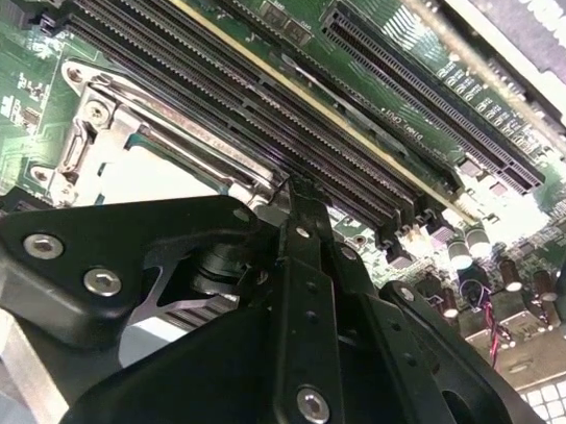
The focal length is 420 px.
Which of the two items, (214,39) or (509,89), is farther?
(214,39)

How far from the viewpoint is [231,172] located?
0.16 metres

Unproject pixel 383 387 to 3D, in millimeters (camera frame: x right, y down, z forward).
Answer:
(19, 33, 77)

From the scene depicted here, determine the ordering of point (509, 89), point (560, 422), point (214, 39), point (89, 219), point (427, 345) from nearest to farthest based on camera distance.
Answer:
point (509, 89) → point (89, 219) → point (427, 345) → point (214, 39) → point (560, 422)

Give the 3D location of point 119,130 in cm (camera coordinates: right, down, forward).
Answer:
(-5.9, -2.9, 14.8)

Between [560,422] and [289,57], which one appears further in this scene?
[560,422]

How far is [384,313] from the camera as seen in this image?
9.3cm

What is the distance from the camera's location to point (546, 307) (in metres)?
0.17

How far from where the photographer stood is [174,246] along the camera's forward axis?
9.1cm

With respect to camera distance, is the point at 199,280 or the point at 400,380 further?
the point at 199,280

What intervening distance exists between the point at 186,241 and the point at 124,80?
0.08 metres

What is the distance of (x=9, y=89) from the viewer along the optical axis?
150mm

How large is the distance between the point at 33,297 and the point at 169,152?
97 mm

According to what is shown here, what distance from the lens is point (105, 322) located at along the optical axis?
6.6 centimetres

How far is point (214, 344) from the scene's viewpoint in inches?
2.84

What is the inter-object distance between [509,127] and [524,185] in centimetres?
2.0

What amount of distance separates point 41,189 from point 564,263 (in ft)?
0.74

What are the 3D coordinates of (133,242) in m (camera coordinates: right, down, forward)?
(-0.030, 0.006, 0.082)

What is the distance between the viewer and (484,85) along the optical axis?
0.425 ft

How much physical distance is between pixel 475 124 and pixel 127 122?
11.6cm

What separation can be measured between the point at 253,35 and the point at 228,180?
0.06 m

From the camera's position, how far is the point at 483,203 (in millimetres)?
157

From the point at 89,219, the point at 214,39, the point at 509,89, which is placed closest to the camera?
the point at 509,89
